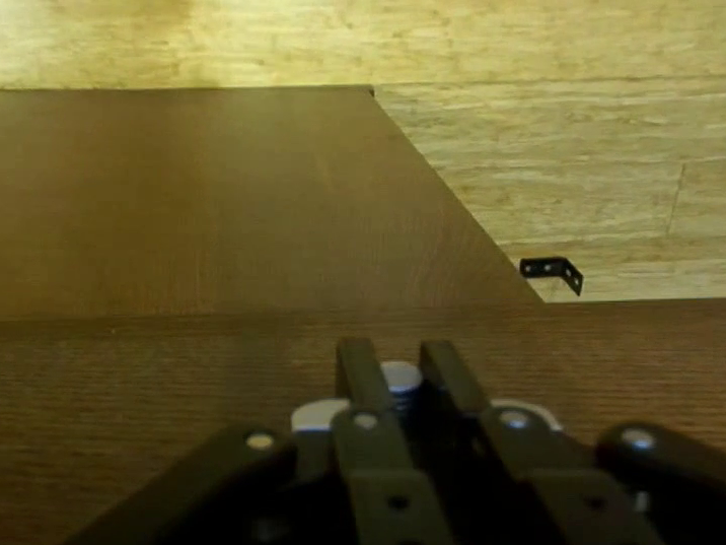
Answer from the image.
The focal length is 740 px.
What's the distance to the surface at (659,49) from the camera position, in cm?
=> 127.2 centimetres
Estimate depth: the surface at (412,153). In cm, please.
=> 86.4 centimetres
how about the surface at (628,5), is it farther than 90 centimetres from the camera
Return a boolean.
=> true
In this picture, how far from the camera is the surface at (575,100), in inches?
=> 50.7 inches
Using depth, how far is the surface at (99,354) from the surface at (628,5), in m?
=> 1.076 metres
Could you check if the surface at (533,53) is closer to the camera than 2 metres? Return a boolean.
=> true
